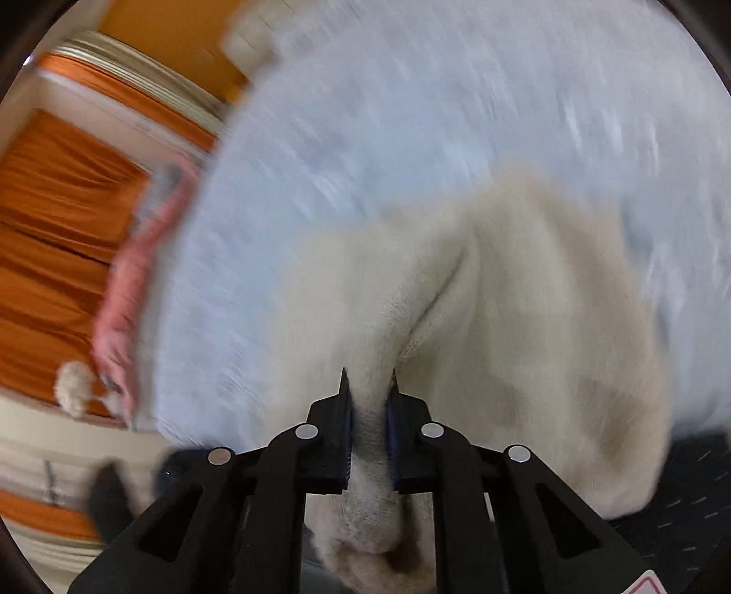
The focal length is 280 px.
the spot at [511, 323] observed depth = 18.7 centimetres.
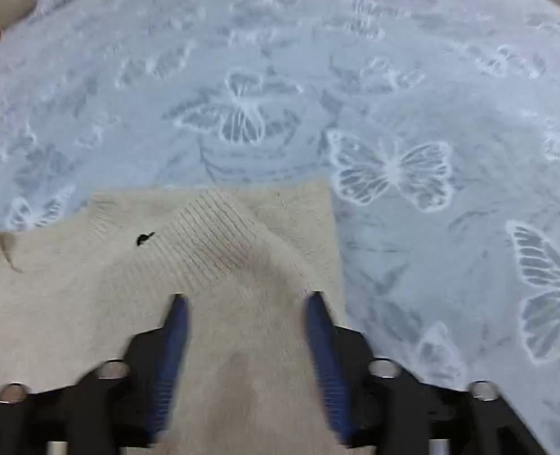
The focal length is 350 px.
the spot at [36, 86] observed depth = 54.2 centimetres.
